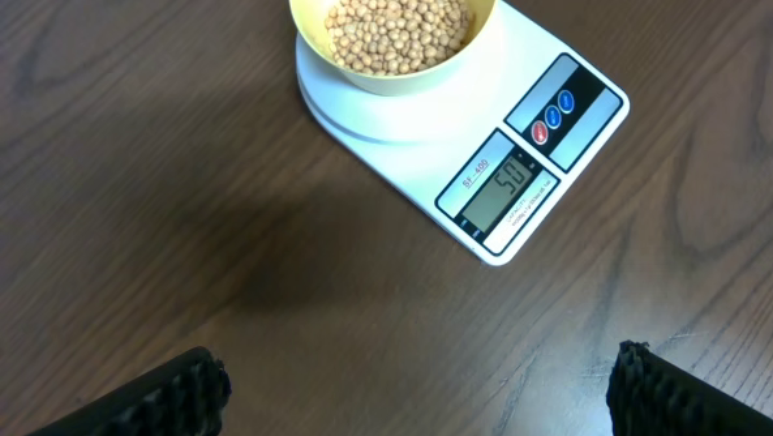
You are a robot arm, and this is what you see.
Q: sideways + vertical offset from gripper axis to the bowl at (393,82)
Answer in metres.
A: left by 0.014, up by 0.040
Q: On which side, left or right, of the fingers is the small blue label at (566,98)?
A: right
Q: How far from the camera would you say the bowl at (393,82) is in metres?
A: 0.234
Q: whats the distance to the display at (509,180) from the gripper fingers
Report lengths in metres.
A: 0.202
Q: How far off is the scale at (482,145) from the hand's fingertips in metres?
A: 0.208
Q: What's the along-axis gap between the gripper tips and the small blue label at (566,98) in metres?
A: 0.224
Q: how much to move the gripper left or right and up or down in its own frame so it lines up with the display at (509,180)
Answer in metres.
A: right by 0.059, down by 0.024
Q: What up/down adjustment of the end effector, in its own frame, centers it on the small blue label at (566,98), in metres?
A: up by 0.023
